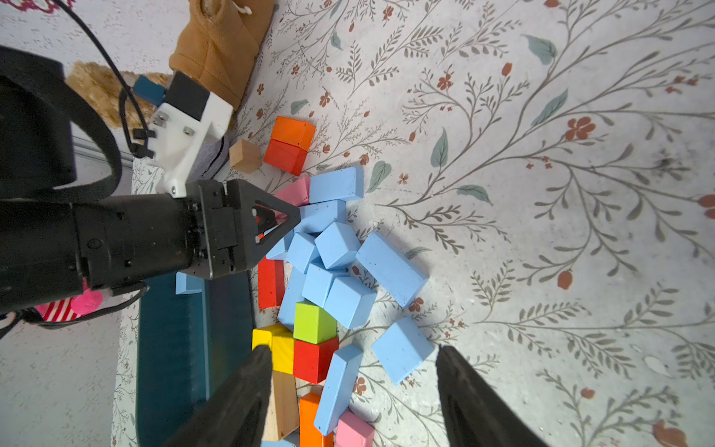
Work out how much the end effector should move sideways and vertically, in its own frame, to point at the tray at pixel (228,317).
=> The gripper should go 13.4 cm to the left and 11.4 cm down.
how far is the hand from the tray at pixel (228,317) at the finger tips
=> I'd put it at 21.7 cm.
